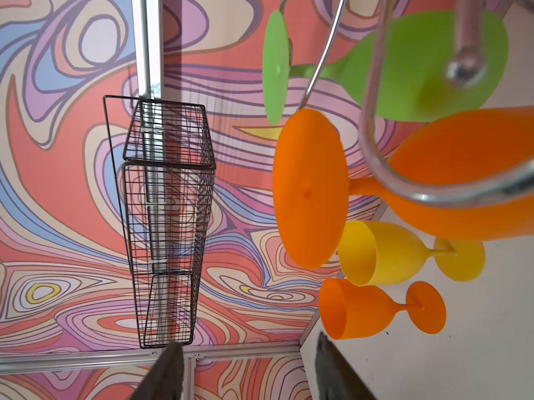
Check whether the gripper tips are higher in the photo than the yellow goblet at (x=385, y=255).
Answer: no
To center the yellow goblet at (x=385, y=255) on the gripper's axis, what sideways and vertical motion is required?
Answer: 0.171m to the right and 0.105m down
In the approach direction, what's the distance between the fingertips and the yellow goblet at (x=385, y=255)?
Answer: about 0.193m
